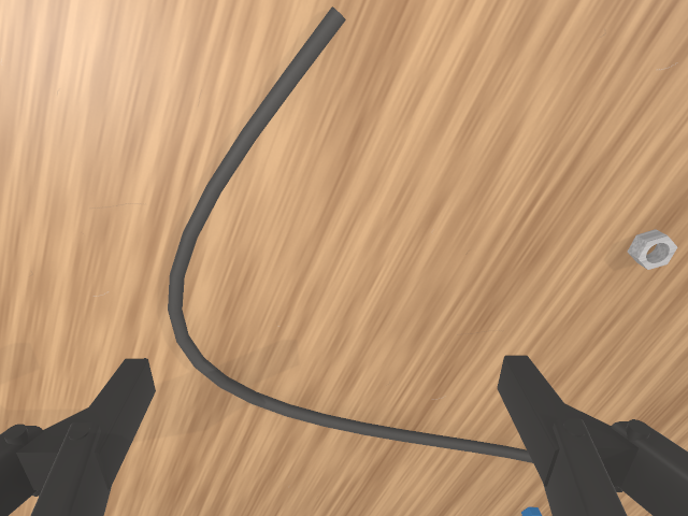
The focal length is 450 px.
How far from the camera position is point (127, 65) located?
13.8cm

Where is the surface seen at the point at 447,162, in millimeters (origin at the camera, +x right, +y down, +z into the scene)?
(37, -34, 161)

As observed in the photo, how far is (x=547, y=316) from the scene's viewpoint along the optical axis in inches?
7.66

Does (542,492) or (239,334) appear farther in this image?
(542,492)

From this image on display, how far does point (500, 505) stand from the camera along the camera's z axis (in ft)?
0.819

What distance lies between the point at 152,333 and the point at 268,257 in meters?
0.061

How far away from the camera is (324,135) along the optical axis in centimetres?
15.3

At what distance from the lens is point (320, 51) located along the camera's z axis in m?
0.137

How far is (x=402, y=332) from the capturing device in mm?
192

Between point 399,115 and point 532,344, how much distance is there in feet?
0.388

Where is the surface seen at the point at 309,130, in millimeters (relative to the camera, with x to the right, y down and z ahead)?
(-12, -44, 152)

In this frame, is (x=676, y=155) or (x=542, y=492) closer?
(x=676, y=155)

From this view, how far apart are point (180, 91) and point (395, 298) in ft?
0.363

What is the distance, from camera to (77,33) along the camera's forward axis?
0.133 m

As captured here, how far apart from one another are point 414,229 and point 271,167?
0.058m

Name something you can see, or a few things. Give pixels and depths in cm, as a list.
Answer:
- nut [657,254]: 18.2 cm

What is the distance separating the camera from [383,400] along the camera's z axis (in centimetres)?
20.9
